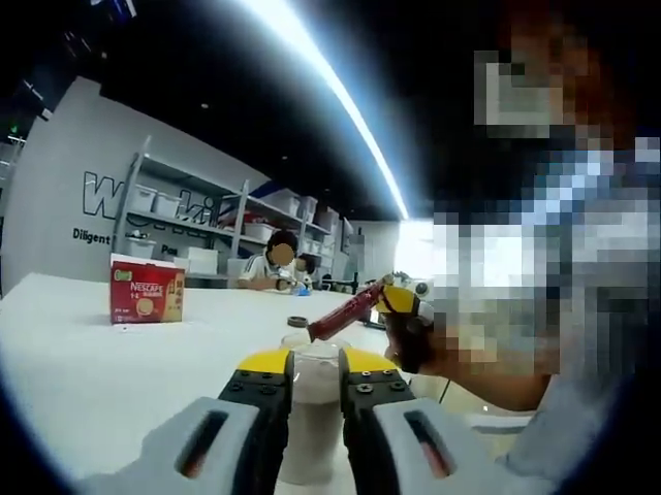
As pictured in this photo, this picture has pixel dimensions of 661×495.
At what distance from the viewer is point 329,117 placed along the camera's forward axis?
227.4cm

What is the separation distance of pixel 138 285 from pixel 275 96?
2312 mm

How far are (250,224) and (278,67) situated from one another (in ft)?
7.632

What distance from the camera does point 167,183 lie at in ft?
7.225

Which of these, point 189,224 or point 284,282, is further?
point 189,224

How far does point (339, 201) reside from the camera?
17.191 ft

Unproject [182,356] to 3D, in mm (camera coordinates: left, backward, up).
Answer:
(302, -358, -228)

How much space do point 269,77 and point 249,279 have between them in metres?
1.936

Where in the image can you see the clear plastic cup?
(313, 407)

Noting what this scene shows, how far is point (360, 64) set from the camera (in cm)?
143.7

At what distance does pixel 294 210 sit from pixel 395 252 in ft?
8.262

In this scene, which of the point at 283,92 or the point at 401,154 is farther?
the point at 401,154

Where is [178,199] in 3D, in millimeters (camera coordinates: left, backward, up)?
(1562, -1947, 548)

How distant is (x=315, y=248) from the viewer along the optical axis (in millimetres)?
4772

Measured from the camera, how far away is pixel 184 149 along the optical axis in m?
2.356

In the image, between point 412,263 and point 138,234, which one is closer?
point 138,234

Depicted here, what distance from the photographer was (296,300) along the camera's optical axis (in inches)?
54.58

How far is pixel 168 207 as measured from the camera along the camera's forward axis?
1.871 metres
